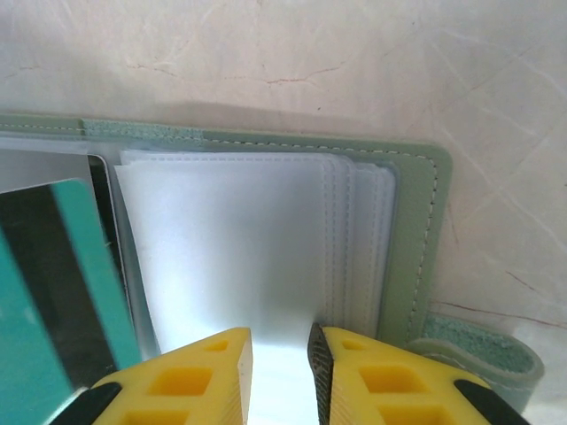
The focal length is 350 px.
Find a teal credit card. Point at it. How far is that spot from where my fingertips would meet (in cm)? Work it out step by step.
Where the fingertips would meet: pixel (284, 344), depth: about 9.3 cm
Teal credit card: pixel (66, 323), depth: about 8.8 cm
Forward = object depth - fingertip depth = 8.8 - 9.3 = -0.5 cm
Right of the fingertips: about -5.6 cm
Down from the fingertips: about -0.7 cm
Straight-line distance = sqrt(forward^2 + right^2 + down^2) = sqrt((-0.5)^2 + (-5.6)^2 + (-0.7)^2) = 5.7 cm
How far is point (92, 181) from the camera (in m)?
0.101
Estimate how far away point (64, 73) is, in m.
0.103
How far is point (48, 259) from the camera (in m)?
0.085
